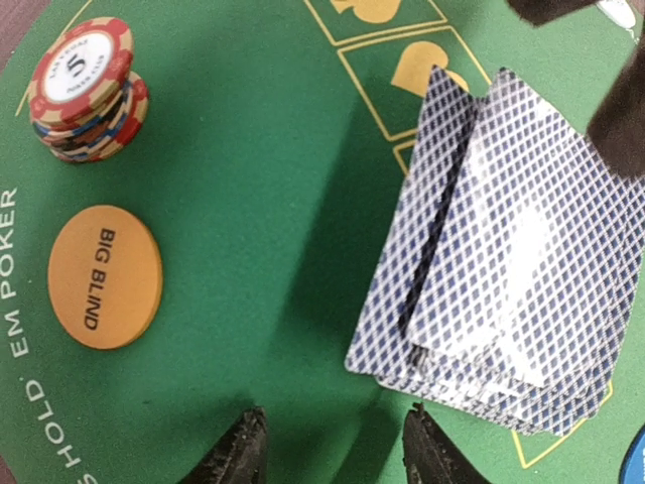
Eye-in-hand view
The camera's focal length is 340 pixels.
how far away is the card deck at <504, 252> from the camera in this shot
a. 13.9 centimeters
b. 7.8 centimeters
b

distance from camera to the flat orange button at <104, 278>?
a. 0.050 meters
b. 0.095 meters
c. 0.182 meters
b

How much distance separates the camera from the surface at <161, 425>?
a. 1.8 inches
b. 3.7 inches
b

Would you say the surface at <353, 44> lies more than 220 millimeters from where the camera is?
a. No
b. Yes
a

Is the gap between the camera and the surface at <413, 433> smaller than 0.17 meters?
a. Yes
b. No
a

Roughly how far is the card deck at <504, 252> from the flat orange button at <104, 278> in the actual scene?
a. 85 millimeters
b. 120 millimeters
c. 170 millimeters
b

